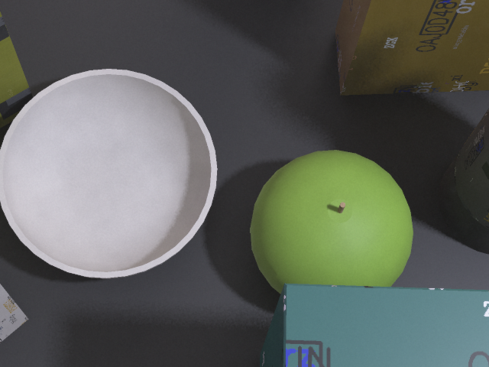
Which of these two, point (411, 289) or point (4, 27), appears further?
point (4, 27)

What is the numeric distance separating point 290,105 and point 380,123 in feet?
0.164

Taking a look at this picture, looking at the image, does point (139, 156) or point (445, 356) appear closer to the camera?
point (445, 356)

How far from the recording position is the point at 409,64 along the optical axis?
58.3 cm

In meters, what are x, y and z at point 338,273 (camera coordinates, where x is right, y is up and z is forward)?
(0.044, -0.042, 0.523)

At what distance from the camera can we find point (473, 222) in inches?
22.26

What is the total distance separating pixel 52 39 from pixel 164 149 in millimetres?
92

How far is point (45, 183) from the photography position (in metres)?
0.591

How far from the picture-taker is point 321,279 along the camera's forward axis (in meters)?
0.525

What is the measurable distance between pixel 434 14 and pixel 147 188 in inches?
6.97

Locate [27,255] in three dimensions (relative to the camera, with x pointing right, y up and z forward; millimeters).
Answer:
(-114, -38, 587)

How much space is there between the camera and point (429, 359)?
403mm

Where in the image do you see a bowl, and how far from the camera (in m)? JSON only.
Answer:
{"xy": [107, 173], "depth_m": 0.597}

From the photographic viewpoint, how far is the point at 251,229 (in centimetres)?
55.1

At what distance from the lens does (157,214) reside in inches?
23.30

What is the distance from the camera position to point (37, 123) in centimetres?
58.6

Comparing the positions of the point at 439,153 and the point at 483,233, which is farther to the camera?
the point at 439,153

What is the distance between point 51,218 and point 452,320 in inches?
9.93
